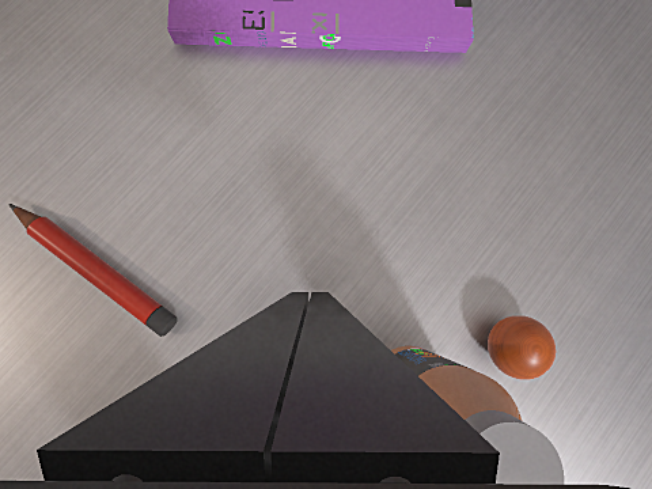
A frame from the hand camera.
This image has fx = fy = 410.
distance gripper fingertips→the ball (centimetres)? 13.6 centimeters.
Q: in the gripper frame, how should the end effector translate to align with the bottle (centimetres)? Right by 5.5 centimeters; down by 2.7 centimeters.
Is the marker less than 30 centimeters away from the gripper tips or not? Yep.
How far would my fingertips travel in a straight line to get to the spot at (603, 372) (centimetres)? 21.3 centimeters.
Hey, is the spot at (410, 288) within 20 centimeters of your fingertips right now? Yep.
